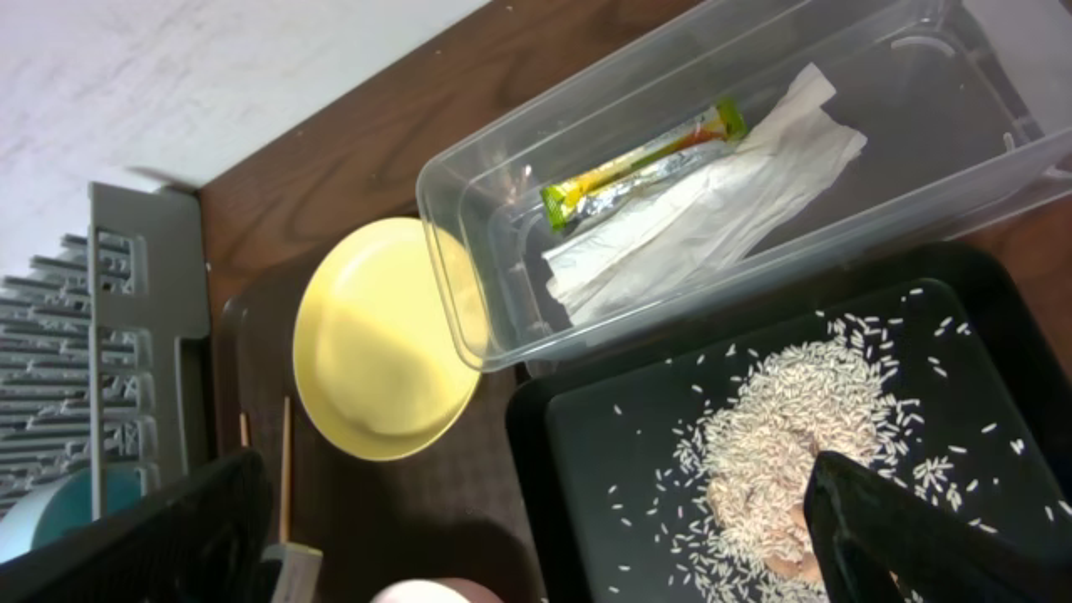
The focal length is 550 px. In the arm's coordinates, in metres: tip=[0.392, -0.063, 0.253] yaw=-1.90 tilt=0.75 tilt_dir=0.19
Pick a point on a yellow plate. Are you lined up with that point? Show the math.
Yellow plate: pixel (386, 377)
Spot straight below the gripper: (716, 439)
Gap right in the image ≈ -0.248 m
Gap up in the image ≈ 0.042 m
Image right, in the arm's axes = (cos(yaw), sin(yaw)) = (cos(-1.90), sin(-1.90)) = (-0.323, -0.946)
Image up, in the arm's axes = (-sin(yaw), cos(yaw)) = (0.946, -0.323)
Move = gap right × image right + gap up × image up = -0.248 × (-0.323, -0.946) + 0.042 × (0.946, -0.323) = (0.120, 0.221) m
Goal = tip + move = (0.392, -0.063) + (0.120, 0.221) = (0.512, 0.158) m
Length of the move = √(0.120² + 0.221²) = 0.251 m
Lined up (within 0.02 m)? 0.251 ≥ 0.02, so no
